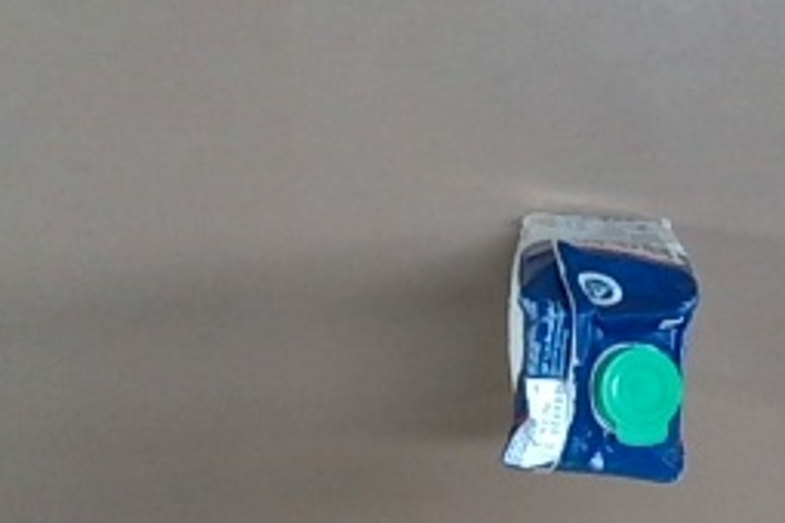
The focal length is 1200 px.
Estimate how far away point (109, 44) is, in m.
0.598
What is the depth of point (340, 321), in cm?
62.5
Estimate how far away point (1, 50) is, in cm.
60.0
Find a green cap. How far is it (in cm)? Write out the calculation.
Pixel: (638, 383)
Endpoints: (637, 346), (637, 444)
Apparent span = 444 - 346 = 98 px
Actual span ≈ 3.5 cm
Distance = focal length * actual span / apparent span = 1200 * 3.5 / 98 = 42.9 cm
